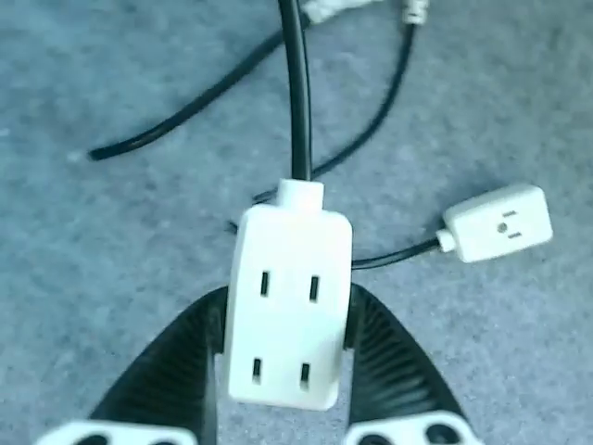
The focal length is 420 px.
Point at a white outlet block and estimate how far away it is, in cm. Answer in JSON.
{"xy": [289, 279], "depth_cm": 11.5}
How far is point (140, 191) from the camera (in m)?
0.209
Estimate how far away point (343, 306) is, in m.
0.115
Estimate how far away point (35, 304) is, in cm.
21.4
